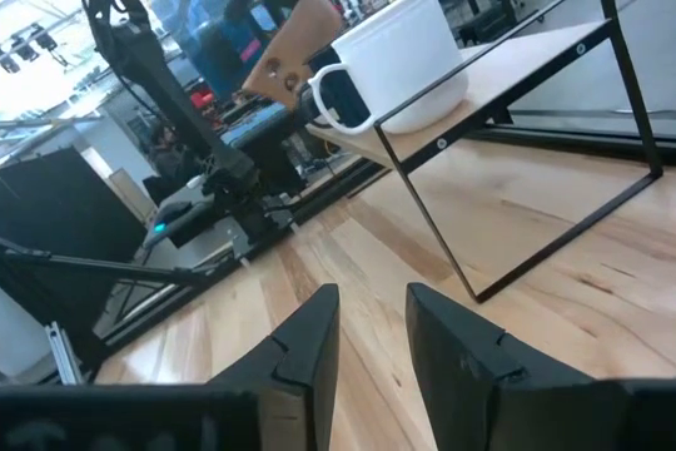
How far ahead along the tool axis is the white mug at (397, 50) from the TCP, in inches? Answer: About 8.8 in.
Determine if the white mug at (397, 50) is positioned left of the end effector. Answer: no
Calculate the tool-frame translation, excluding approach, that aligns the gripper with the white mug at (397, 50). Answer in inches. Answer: Right: 1.4 in / up: 2.8 in.
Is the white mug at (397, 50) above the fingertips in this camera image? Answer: Yes.
